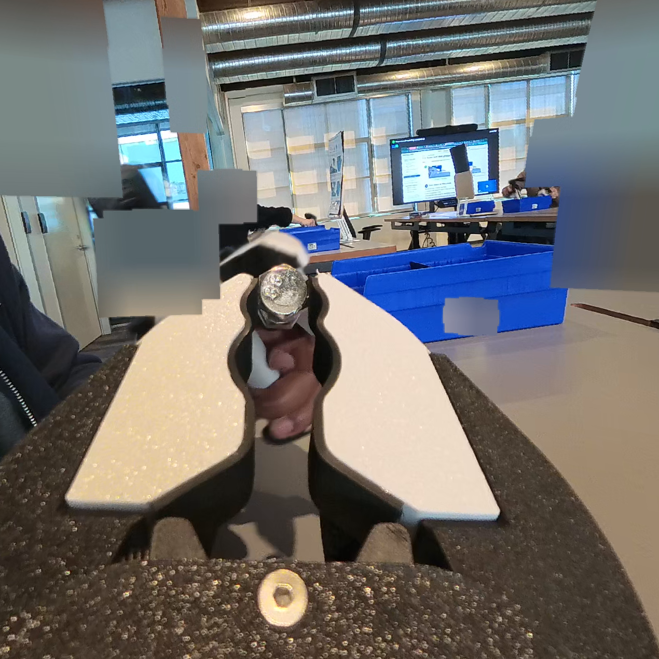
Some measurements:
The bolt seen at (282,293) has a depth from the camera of 0.13 meters.
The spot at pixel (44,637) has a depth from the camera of 0.04 meters.
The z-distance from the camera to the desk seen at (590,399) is 0.41 meters.
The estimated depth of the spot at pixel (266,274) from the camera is 0.13 meters.
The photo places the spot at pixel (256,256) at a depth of 0.18 meters.
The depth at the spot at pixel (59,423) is 0.07 meters.
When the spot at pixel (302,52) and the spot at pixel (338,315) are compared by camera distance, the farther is the spot at pixel (302,52).
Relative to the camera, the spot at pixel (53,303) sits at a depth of 2.88 meters.
